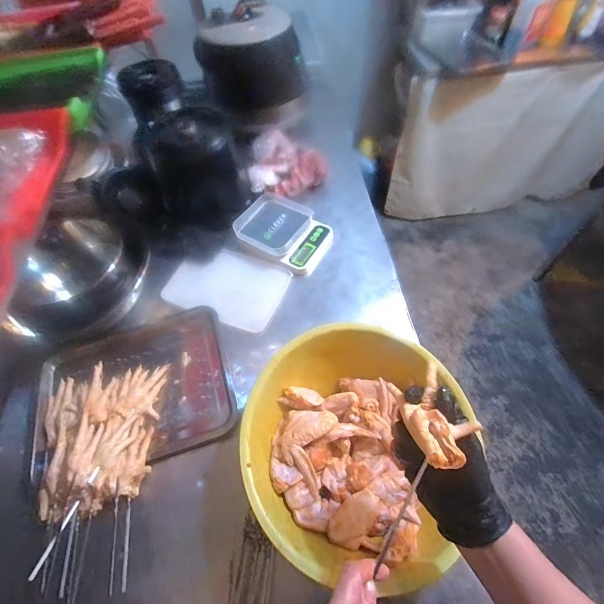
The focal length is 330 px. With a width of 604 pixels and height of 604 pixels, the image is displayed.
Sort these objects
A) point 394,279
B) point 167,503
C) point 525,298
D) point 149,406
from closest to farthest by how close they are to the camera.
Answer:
1. point 167,503
2. point 149,406
3. point 394,279
4. point 525,298

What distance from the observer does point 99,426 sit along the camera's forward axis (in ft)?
1.733

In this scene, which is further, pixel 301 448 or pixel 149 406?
pixel 149 406

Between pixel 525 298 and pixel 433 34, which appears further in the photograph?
pixel 525 298

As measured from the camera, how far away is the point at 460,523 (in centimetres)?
30.9

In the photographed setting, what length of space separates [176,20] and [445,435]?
1.827 metres

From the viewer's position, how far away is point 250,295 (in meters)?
0.709

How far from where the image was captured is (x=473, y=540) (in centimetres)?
29.9

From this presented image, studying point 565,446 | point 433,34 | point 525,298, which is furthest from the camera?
point 525,298

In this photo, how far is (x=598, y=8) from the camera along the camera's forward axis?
1.243 meters

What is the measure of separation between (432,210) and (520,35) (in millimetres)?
791

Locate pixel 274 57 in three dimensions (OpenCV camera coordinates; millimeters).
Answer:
(-75, -678, 925)

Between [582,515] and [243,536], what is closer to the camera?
[243,536]

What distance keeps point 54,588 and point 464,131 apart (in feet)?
6.475

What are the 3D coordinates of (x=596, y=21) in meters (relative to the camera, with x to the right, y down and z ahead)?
(1.115, -1.063, 1.265)

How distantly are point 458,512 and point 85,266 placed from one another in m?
0.810

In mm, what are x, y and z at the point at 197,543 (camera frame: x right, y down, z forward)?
(-155, 356, 493)

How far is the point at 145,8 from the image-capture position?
24.41 inches

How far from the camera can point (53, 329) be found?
62.9 centimetres

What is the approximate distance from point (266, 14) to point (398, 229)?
114.9 centimetres

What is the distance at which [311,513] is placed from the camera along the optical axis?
17.24 inches

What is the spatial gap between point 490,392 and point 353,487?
114.6 cm

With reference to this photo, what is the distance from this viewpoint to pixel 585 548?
1.067 m
